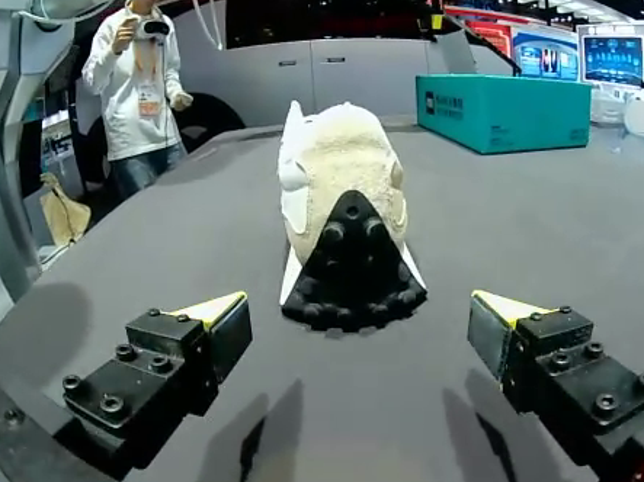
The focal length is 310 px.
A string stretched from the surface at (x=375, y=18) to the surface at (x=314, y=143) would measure 283.0cm.
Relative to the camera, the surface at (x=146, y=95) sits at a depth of 102.6cm.
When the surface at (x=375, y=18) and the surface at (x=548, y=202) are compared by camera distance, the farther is the surface at (x=375, y=18).
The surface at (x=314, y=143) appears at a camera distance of 15.4cm.
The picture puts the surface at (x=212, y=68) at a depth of 226.6cm.
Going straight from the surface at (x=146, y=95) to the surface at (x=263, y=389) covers 130.4cm.
